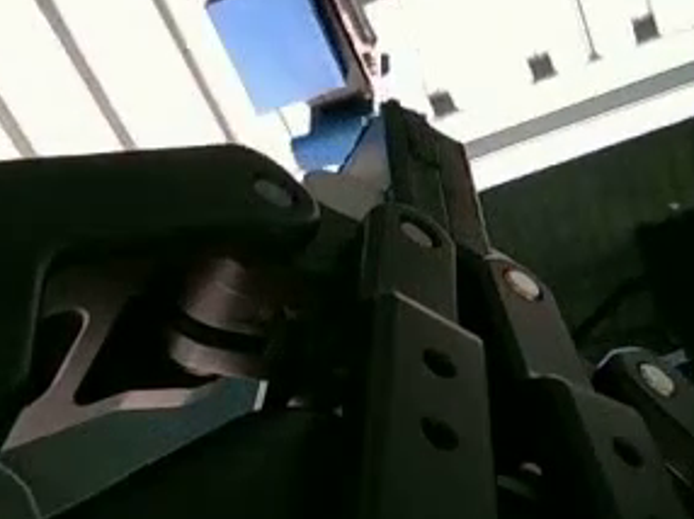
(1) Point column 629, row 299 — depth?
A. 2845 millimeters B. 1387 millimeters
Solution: B
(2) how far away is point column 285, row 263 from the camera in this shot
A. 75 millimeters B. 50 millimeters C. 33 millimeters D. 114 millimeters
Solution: D
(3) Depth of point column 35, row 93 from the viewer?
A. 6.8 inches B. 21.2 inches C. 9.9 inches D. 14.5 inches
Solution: D
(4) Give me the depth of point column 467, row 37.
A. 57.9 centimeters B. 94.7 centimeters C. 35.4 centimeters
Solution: C
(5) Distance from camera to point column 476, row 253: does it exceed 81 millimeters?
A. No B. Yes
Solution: B
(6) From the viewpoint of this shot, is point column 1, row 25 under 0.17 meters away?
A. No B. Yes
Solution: A
